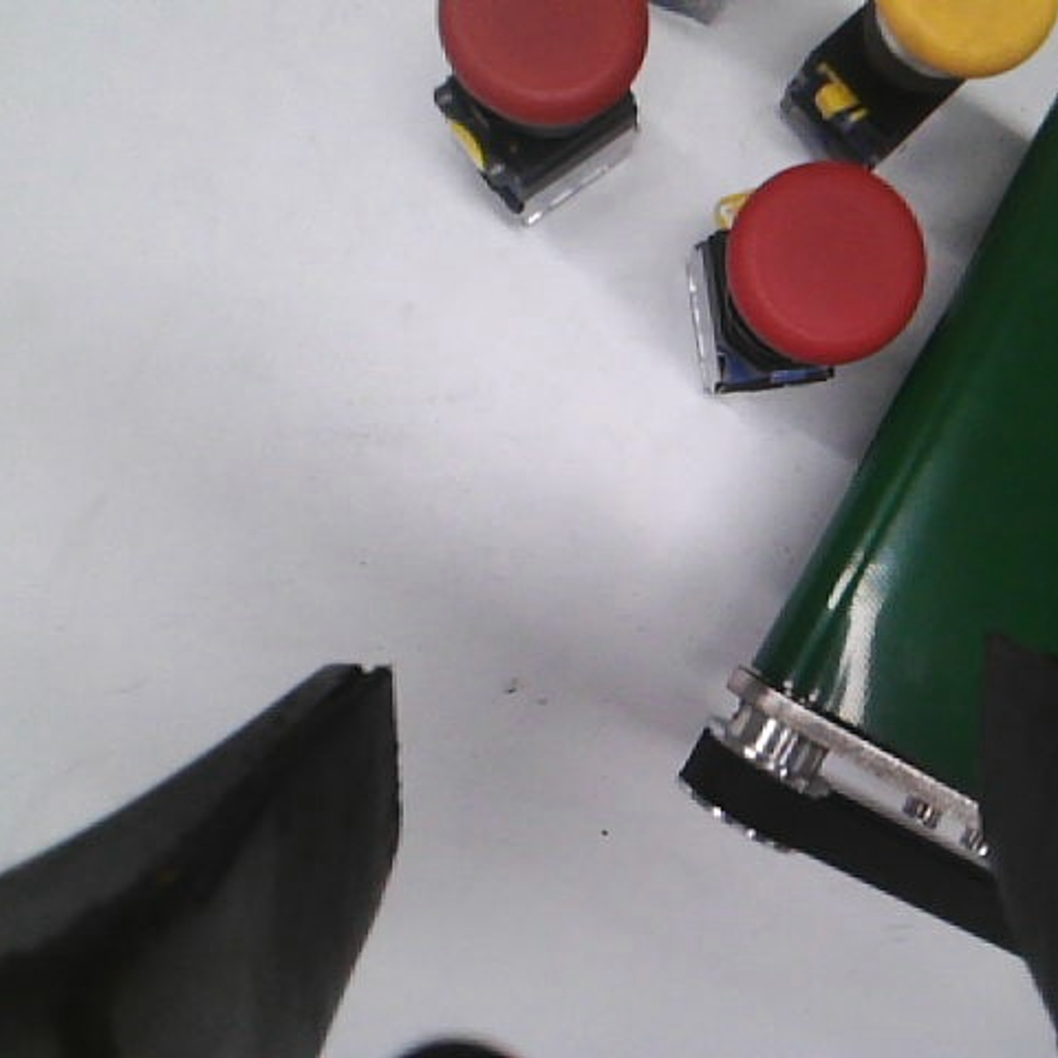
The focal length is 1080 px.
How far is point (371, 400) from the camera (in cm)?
26.4
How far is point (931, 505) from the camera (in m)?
0.210
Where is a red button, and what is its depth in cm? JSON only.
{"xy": [825, 258], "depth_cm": 20.2}
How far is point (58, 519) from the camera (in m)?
0.254
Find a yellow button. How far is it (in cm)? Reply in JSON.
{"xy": [962, 38], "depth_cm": 20.8}
